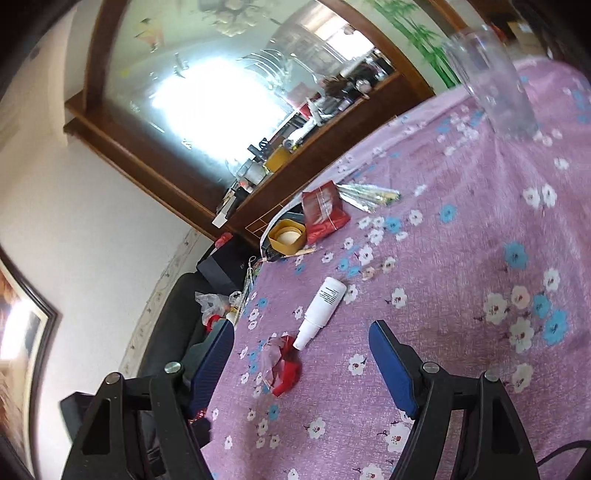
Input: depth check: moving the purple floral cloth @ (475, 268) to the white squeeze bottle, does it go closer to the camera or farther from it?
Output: Farther.
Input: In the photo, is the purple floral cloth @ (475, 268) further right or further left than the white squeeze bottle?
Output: Right.
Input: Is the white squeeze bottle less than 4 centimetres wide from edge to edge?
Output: Yes.
